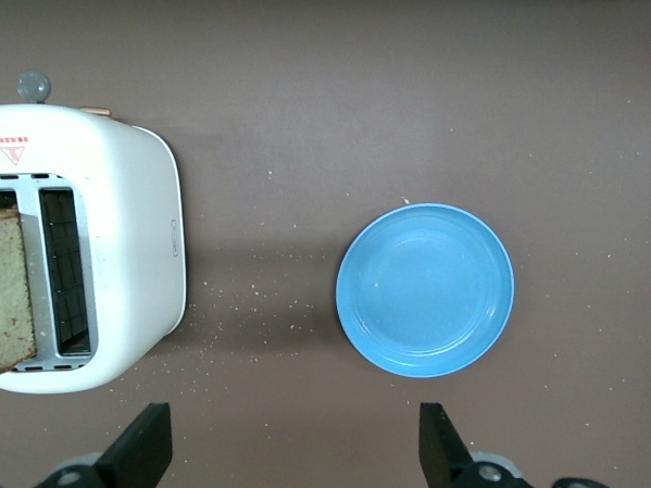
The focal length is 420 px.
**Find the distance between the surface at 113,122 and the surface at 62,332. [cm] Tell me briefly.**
Looks like 17.7 cm.

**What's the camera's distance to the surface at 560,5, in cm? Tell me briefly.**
Somewhere near 45.8 cm.

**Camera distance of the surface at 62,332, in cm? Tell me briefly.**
Looks like 33.8 cm.

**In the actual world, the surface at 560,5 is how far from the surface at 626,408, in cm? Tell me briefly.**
approx 48.4 cm

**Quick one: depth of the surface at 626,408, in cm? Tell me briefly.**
Roughly 52.3 cm from the viewpoint.

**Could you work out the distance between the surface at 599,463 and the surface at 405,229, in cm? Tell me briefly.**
About 40.0 cm apart.

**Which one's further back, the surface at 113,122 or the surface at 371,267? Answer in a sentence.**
It's the surface at 371,267.

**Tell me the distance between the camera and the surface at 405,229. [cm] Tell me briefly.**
About 47.1 cm.

